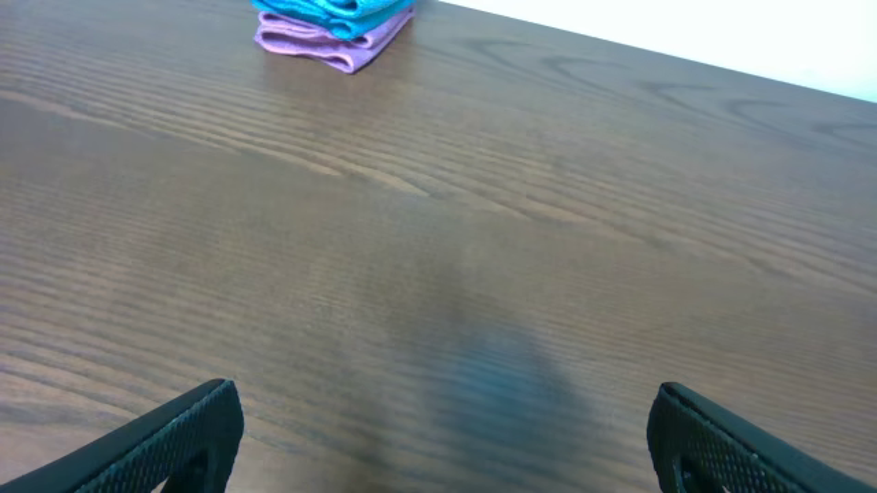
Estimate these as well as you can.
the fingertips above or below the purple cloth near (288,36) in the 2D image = below
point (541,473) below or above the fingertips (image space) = below
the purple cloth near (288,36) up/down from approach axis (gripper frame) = up 6.7 cm
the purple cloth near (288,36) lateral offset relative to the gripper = left 14.1 cm
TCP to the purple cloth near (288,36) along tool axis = 37.9 cm
